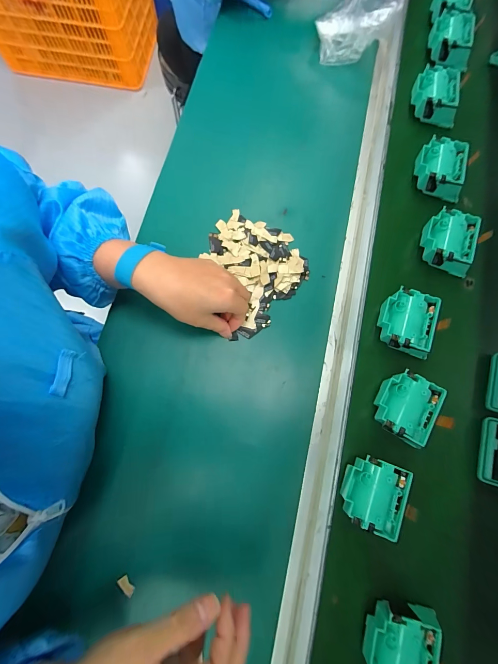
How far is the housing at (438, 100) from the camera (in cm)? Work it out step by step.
Endpoints: (437, 65), (437, 127)
True span ≈ 10.2 cm
Span in the image = 127 - 65 = 62 px
Focal length ≈ 290 px
Distance = focal length × true span / span in the image = 290 × 10.2 / 62 = 47.7 cm
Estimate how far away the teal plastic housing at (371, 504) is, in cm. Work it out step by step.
Endpoints: (383, 461), (365, 530)
True span ≈ 8.2 cm
Span in the image = √((383 - 365)² + (530 - 461)²) = 71 px
Distance = focal length × true span / span in the image = 290 × 8.2 / 71 = 33.5 cm
